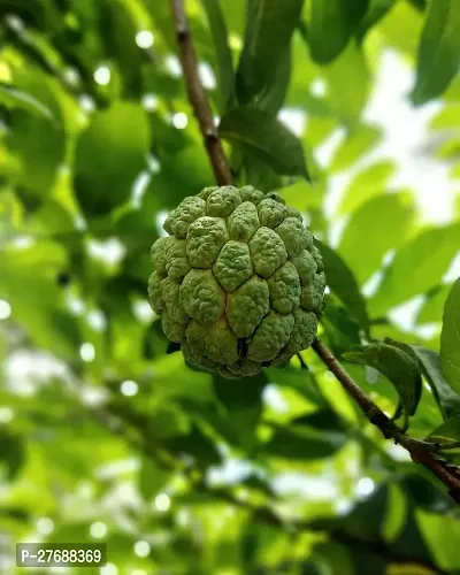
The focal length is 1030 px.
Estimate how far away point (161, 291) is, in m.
0.44
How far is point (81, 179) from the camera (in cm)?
61.7
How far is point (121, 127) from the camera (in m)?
0.61
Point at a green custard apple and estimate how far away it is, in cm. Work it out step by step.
Position in the image: (236, 281)
Edges: (215, 189), (257, 373)
Span in pixels = √((257 − 215)² + (373 − 189)²) = 189 px
True span ≈ 7.8 cm
Depth = focal length × true span ÷ span in pixels = 1030 × 7.8 ÷ 189 = 42.5 cm
